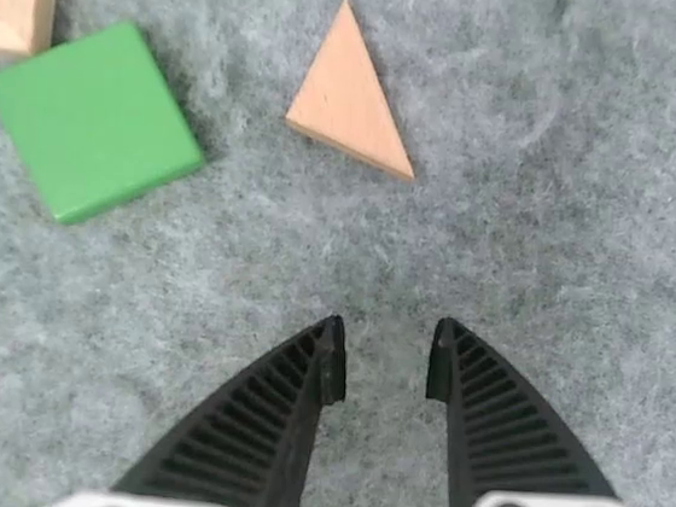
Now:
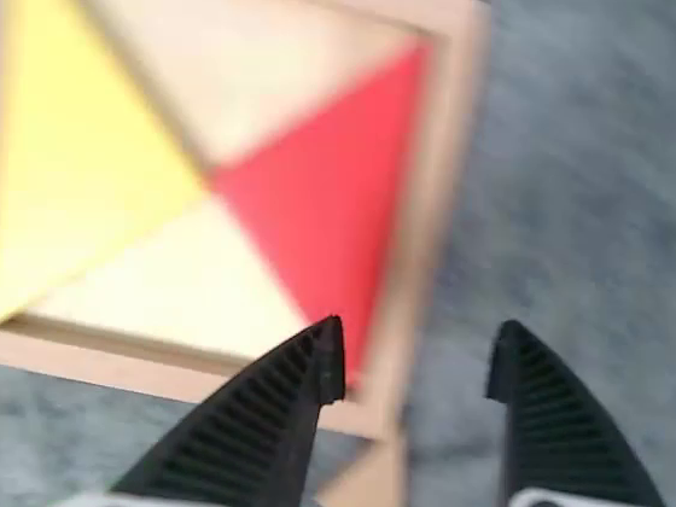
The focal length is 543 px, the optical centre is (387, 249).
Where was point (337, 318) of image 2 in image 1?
on the gripper
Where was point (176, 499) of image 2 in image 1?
on the gripper
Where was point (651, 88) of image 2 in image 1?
out of view
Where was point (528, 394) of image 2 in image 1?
on the gripper
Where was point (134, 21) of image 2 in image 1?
out of view
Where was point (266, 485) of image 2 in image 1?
on the gripper
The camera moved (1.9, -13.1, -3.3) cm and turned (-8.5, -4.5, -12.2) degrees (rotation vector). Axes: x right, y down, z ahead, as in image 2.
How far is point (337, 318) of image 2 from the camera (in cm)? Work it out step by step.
In image 1: it moves with the camera, so can't triangulate
Depth ≈ 12.3 cm
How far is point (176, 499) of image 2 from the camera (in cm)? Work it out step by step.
In image 1: it moves with the camera, so can't triangulate
Depth ≈ 7.6 cm
